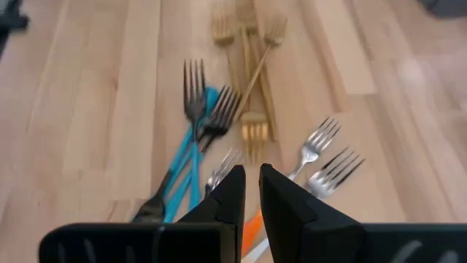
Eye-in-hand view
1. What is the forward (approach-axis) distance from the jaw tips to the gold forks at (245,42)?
24.1 cm
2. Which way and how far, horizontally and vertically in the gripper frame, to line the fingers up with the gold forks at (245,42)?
0.6 cm to the right, then 5.7 cm up
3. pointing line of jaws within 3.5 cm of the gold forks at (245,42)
No
